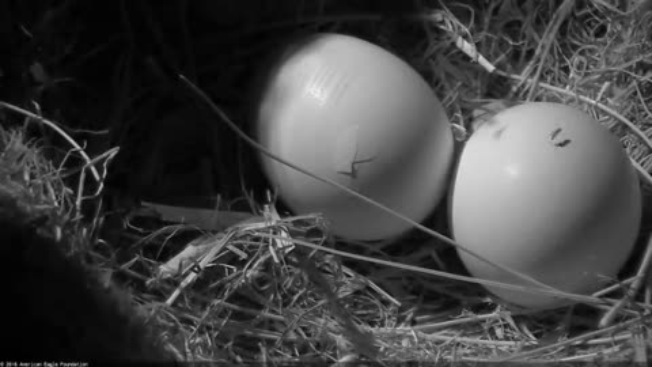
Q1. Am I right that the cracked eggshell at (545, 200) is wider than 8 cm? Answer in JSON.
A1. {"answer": false}

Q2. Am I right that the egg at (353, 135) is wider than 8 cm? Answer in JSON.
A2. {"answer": false}

